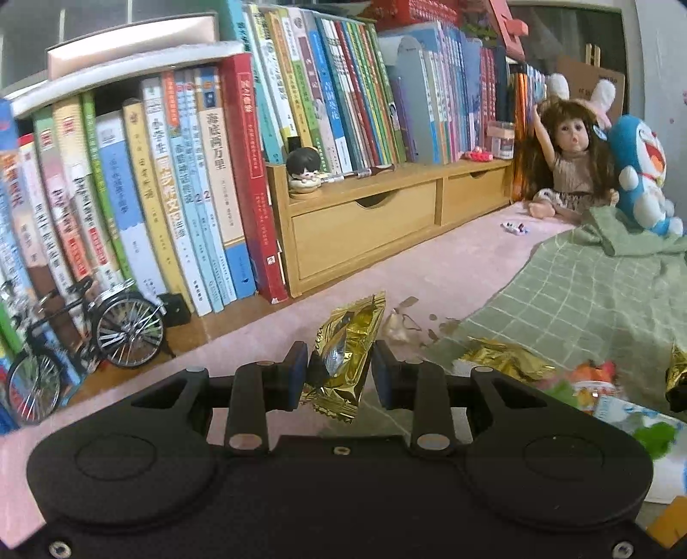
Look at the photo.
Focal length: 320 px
[request] Find the real distance, not the image one, between the pink mat seen at (430, 262) and the spot at (516, 242). I need it in m. Tell me briefly.
[reply] roughly 0.15m
[request] Distance of the spot at (516, 242) from the lens in m? Tell me briefly.
[reply] Around 0.39m.
[request] For this image, is the camera closer to the model bicycle seen at (86, 340) or not, when compared with the pink mat seen at (430, 262)?
[reply] Yes
[request] The doll seen at (567, 164): less than 0.22m from camera?
[reply] No
[request] What's the distance from my viewpoint to the gold wrapper seen at (346, 357) in m? Tell me briefly.
[reply] 0.14m, roughly.
[request] Calculate the distance from the model bicycle seen at (86, 340) to the doll seen at (567, 164). I need it in m. Tell me briefly.
[reply] That's roughly 0.72m.
